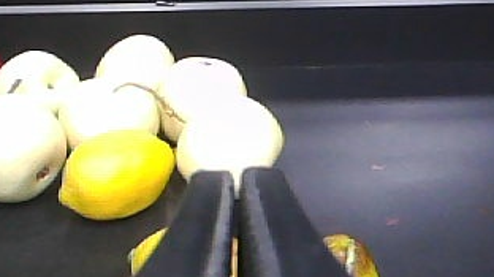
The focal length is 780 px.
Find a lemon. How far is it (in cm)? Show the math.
Pixel: (116, 174)
Endpoints: (64, 174), (170, 174)
Apparent size = 170 − 64 = 106 px
Physical size ≈ 8.0 cm
Depth = focal length × physical size ÷ apparent size = 780 × 8.0 ÷ 106 = 58.9 cm
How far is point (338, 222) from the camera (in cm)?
59.4
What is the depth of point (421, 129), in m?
0.73
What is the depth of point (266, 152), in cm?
59.9
